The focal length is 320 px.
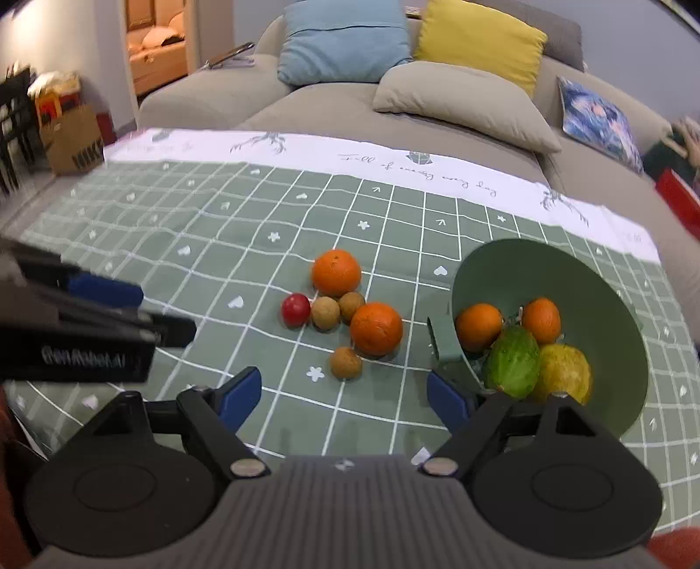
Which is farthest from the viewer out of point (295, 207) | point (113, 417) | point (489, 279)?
point (295, 207)

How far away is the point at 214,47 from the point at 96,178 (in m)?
2.516

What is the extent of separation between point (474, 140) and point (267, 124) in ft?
1.491

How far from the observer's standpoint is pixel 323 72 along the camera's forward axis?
0.859 m

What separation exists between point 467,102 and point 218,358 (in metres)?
0.707

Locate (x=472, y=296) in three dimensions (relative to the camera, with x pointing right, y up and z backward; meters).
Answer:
(0.113, 0.000, -0.279)

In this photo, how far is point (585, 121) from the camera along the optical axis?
713mm

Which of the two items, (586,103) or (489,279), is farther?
(586,103)

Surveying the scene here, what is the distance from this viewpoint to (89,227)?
37.9cm

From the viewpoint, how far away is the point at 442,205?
17.28 inches

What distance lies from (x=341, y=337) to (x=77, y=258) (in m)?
0.376

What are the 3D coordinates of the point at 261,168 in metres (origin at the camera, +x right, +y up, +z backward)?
(-0.135, 0.204, -0.486)

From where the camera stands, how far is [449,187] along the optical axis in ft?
1.570

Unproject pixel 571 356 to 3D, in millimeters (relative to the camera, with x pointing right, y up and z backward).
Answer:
(178, -48, -213)

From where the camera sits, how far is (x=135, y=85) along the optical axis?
7.205ft

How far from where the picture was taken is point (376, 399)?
25.1 cm

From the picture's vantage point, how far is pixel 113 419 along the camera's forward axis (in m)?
0.067

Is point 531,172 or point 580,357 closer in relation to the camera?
point 580,357

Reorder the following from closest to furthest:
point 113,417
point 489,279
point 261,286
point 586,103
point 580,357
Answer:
point 113,417
point 580,357
point 489,279
point 261,286
point 586,103

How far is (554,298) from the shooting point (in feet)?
0.924

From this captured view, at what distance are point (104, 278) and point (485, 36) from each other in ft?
3.949

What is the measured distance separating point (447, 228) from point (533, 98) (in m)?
0.951

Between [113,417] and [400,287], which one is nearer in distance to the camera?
[113,417]
